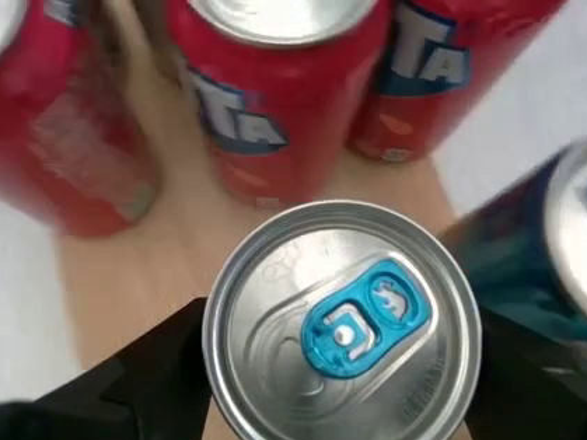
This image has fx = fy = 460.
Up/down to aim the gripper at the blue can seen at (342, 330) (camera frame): Up.
